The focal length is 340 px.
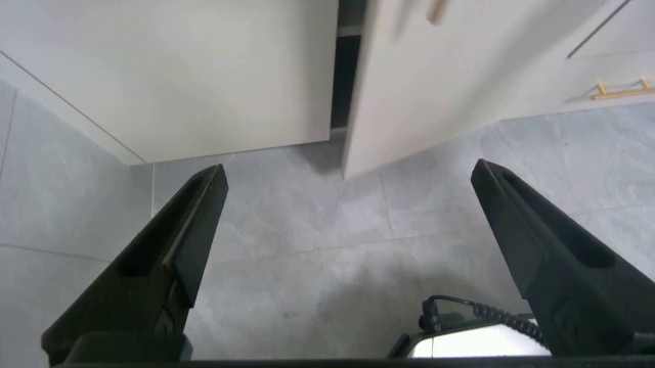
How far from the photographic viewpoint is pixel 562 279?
0.07m

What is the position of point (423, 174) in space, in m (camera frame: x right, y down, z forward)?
(0.248, -0.032, 0.833)

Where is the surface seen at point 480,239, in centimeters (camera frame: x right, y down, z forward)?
(37.1, 12.6, 78.3)

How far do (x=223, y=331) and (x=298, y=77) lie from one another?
0.55 meters

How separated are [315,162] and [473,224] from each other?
0.41 metres

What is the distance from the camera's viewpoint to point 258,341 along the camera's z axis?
0.71 meters

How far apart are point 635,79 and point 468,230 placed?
0.47 m

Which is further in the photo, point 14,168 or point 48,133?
point 48,133

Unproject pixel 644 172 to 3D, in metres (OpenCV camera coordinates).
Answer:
(0.874, -0.039, 0.890)

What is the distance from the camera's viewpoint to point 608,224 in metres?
0.83

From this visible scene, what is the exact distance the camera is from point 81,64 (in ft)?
1.39

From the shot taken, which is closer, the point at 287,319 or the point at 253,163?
the point at 287,319

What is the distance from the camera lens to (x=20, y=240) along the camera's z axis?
1.401 feet

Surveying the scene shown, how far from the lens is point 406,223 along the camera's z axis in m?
0.79

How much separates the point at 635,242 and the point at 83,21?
1191mm

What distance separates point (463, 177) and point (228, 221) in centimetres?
58.4

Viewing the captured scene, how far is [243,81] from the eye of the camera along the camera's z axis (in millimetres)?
504

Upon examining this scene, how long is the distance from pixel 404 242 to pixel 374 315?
0.18 metres

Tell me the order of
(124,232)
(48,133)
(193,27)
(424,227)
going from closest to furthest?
1. (193,27)
2. (48,133)
3. (124,232)
4. (424,227)

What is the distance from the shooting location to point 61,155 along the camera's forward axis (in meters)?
0.52

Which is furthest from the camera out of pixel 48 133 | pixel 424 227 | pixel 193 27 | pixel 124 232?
pixel 424 227

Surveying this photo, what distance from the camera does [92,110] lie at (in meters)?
0.51

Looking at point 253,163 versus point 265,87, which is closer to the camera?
point 265,87
